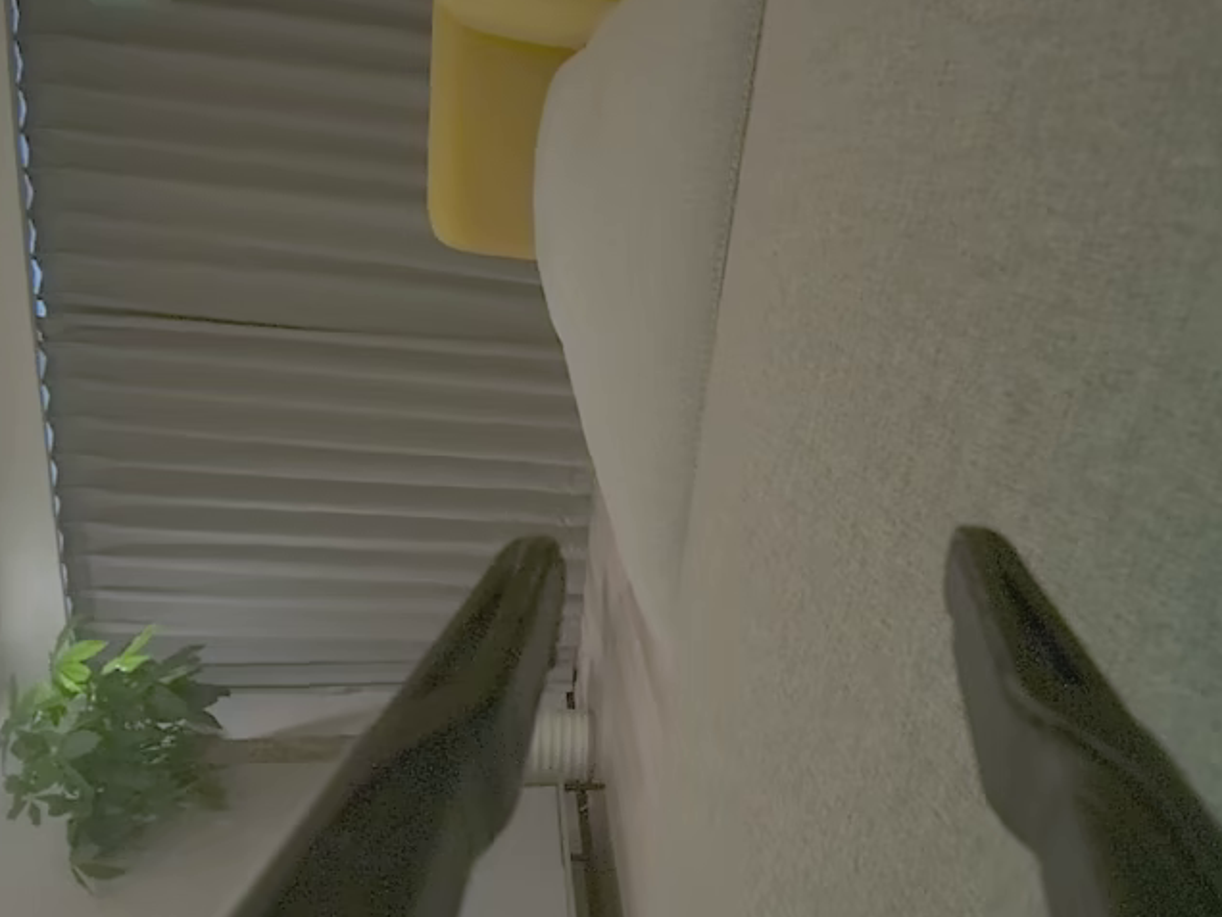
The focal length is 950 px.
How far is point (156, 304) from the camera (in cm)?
341.8
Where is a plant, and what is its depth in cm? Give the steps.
Location: (112, 729)
Endpoints: (113, 654), (113, 875)
Size in the image = 875 - 654 = 221 px
True size ≈ 72.4 cm
Distance from the camera = focal length · true size / size in the image = 950 · 72.4 / 221 = 311.2 cm
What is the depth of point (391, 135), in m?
3.40
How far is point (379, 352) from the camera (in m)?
3.63
